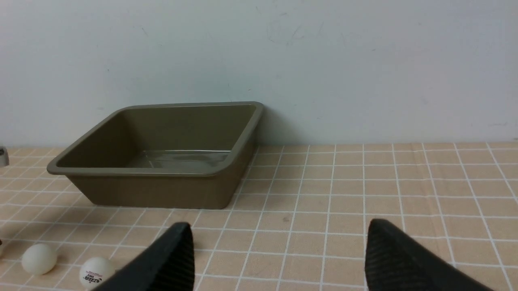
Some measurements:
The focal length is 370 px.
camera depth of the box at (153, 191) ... 0.552 m.
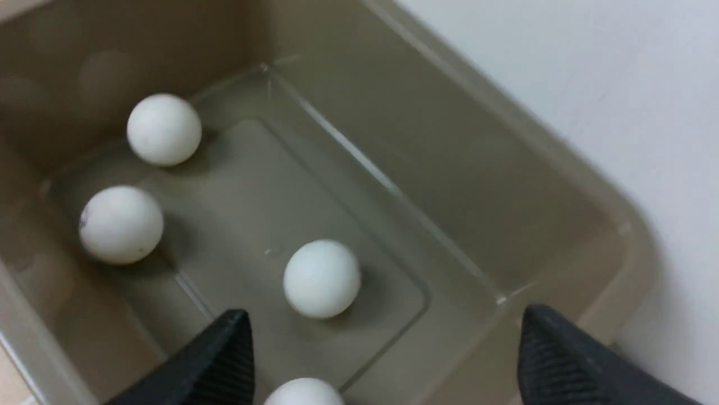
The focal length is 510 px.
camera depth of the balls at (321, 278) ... 0.264 m.
